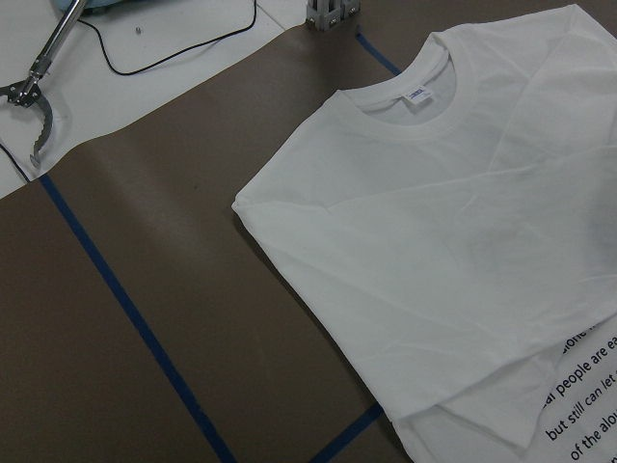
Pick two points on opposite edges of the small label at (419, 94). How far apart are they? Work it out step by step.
Real span ≈ 3.0 cm
Edge pixels: (407, 101), (429, 89)
Apparent span = sqrt((429 - 407)^2 + (101 - 89)^2) = 25 px
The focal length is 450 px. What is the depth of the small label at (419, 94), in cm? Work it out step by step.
Depth = focal length * real span / apparent span = 450 * 3.0 / 25 = 54.0 cm
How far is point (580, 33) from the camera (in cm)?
56.7
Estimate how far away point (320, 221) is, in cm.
45.6
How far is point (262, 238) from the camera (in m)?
0.45
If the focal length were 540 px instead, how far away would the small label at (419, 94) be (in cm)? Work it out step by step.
Depth = focal length * real span / apparent span = 540 * 3.0 / 25 = 64.8 cm
